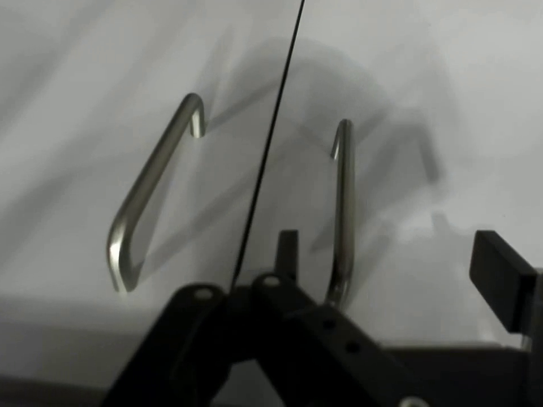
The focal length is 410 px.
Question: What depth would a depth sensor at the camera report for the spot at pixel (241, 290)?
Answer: ~126 mm.

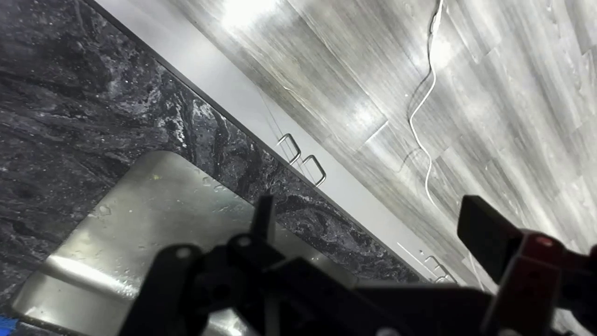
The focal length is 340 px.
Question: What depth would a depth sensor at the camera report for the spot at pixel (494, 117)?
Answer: ~1720 mm.

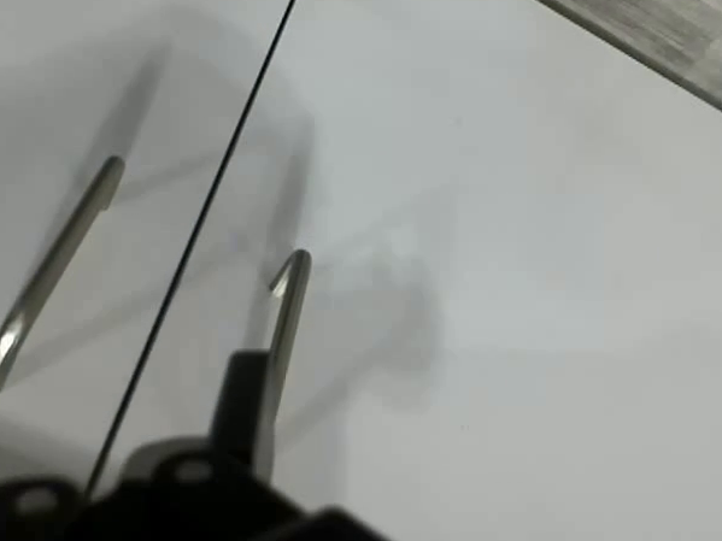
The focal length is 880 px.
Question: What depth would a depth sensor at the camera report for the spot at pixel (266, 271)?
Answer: ~367 mm.

